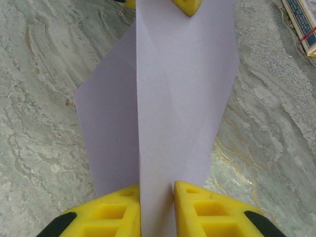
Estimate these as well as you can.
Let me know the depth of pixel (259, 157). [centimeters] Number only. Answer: 13.8
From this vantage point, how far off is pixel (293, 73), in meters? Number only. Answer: 0.182
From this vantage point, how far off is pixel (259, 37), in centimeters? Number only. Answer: 19.1
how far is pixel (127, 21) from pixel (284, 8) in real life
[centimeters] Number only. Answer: 19.0
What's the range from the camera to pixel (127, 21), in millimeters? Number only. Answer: 161
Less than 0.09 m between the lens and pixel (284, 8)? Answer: No.
